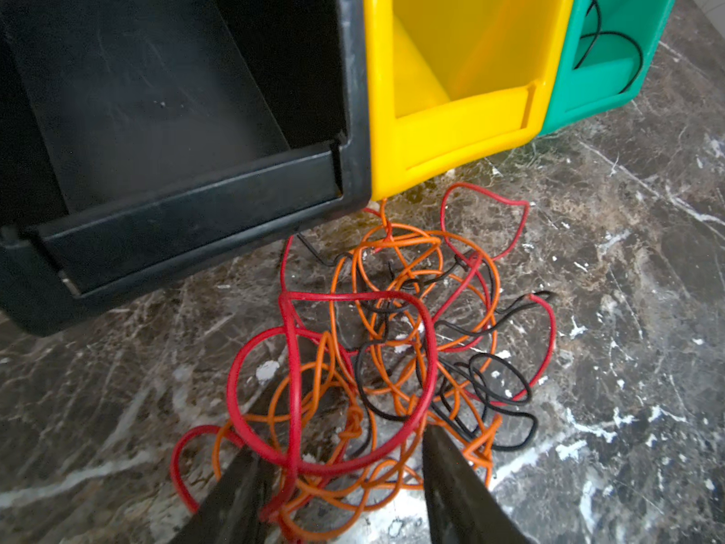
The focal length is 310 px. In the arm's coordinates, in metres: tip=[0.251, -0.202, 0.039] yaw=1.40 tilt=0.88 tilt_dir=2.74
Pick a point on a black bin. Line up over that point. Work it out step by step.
Black bin: pixel (137, 137)
Spot straight below the gripper: (322, 438)
Offset right in the picture ≈ -0.089 m
Offset up in the picture ≈ 0.119 m
Picture right, in the arm's axes = (cos(yaw), sin(yaw)) = (cos(1.40), sin(1.40)) = (0.170, 0.985)
Picture up, in the arm's axes = (-sin(yaw), cos(yaw)) = (-0.985, 0.170)
Move = offset right × picture right + offset up × picture up = -0.089 × (0.170, 0.985) + 0.119 × (-0.985, 0.170) = (-0.132, -0.067) m
Goal = tip + move = (0.251, -0.202) + (-0.132, -0.067) = (0.119, -0.269) m
Length of the move = √((-0.132)² + (-0.067)²) = 0.148 m
Lined up already (within 0.02 m)? 0.148 ≥ 0.02, so no
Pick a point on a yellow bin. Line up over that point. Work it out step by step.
Yellow bin: pixel (464, 59)
Spot straight below the gripper: (322, 438)
Offset right in the picture ≈ 0.080 m
Offset up in the picture ≈ 0.196 m
Picture right, in the arm's axes = (cos(yaw), sin(yaw)) = (cos(1.40), sin(1.40)) = (0.170, 0.985)
Picture up, in the arm's axes = (-sin(yaw), cos(yaw)) = (-0.985, 0.170)
Move = offset right × picture right + offset up × picture up = 0.080 × (0.170, 0.985) + 0.196 × (-0.985, 0.170) = (-0.179, 0.112) m
Goal = tip + move = (0.251, -0.202) + (-0.179, 0.112) = (0.072, -0.090) m
Length of the move = √((-0.179)² + 0.112²) = 0.211 m
Lined up already (within 0.02 m)? 0.211 ≥ 0.02, so no
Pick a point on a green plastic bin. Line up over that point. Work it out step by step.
Green plastic bin: pixel (600, 85)
Spot straight below the gripper: (322, 438)
Offset right in the picture ≈ 0.168 m
Offset up in the picture ≈ 0.186 m
Picture right, in the arm's axes = (cos(yaw), sin(yaw)) = (cos(1.40), sin(1.40)) = (0.170, 0.985)
Picture up, in the arm's axes = (-sin(yaw), cos(yaw)) = (-0.985, 0.170)
Move = offset right × picture right + offset up × picture up = 0.168 × (0.170, 0.985) + 0.186 × (-0.985, 0.170) = (-0.155, 0.197) m
Goal = tip + move = (0.251, -0.202) + (-0.155, 0.197) = (0.096, -0.005) m
Length of the move = √((-0.155)² + 0.197²) = 0.251 m
Lined up already (within 0.02 m)? 0.251 ≥ 0.02, so no
